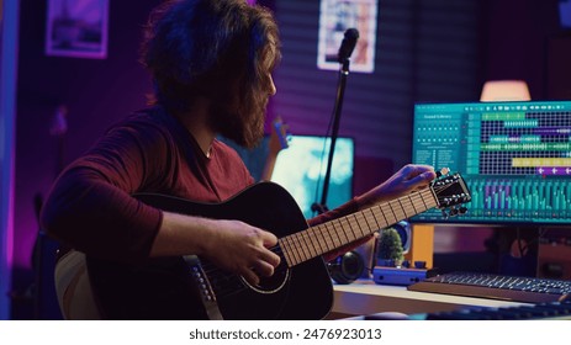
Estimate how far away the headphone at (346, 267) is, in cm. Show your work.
Edges: (331, 278), (363, 259)
Real size across the line of sight ≈ 9.5 cm
Size in the image = sqrt((363 - 331)^2 + (278 - 259)^2) = 37 px
Focal length ≈ 760 px
Depth = focal length * real size / size in the image = 760 * 9.5 / 37 = 195.1 cm
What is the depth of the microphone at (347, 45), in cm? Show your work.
Edges: (354, 27), (342, 63)
Real size across the line of sight ≈ 11.1 cm
Size in the image = sqrt((354 - 342)^2 + (63 - 27)^2) = 38 px
Depth = focal length * real size / size in the image = 760 * 11.1 / 38 = 222.0 cm
